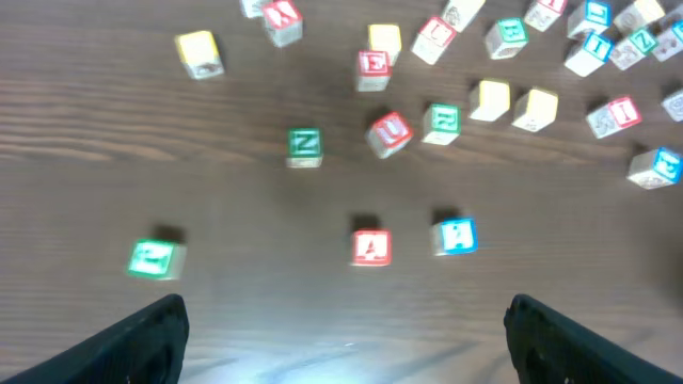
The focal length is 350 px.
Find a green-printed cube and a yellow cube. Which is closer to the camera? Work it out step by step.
Green-printed cube: at (304, 158), depth ≈ 31.9 cm
Yellow cube: at (385, 32), depth ≈ 35.4 cm
Compare the depths: 31.9 < 35.4
Closer to the camera: green-printed cube
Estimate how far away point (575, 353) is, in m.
0.065
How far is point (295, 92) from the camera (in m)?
0.363
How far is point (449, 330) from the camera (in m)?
0.329
